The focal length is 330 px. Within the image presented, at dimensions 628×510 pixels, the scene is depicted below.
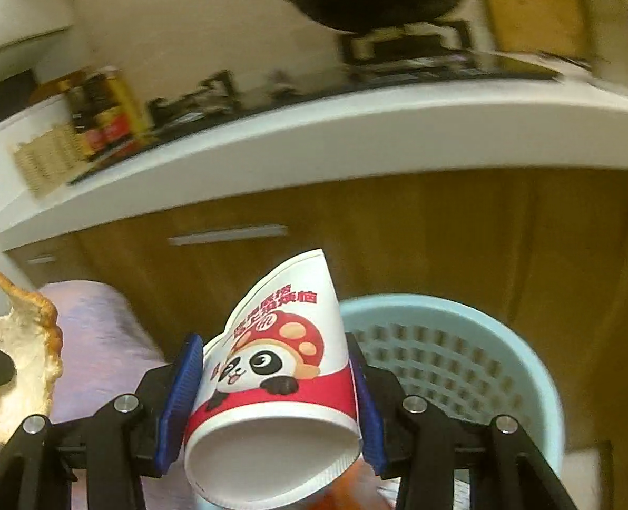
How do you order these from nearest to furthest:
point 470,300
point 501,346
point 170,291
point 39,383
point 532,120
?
point 39,383
point 532,120
point 501,346
point 470,300
point 170,291

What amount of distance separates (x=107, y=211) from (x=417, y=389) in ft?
1.39

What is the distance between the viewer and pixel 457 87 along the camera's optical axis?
8.84 inches

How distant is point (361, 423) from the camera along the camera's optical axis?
0.08 m

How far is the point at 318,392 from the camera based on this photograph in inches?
2.96

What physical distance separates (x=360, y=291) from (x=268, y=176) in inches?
6.07

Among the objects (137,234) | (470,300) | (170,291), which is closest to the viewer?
(470,300)

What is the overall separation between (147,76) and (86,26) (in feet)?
1.12

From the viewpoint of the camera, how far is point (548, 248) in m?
0.25

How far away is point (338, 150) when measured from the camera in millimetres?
234

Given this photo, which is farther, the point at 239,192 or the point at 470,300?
the point at 470,300

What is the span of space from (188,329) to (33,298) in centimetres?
40.6

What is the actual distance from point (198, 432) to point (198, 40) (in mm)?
928

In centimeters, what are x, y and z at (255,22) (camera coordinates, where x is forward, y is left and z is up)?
(64.9, 12.3, 58.2)

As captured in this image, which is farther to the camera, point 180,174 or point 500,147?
point 180,174

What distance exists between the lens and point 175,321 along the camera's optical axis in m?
0.48

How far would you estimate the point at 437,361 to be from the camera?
298mm

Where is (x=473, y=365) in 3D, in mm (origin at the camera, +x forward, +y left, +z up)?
(261, -150, -99)

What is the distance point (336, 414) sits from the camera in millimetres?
72

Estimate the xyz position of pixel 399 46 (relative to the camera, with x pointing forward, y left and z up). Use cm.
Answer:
(40.3, -13.8, 31.1)

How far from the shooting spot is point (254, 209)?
304 millimetres

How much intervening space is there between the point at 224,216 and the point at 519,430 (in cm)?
30.4

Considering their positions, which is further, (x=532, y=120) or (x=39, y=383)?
(x=532, y=120)
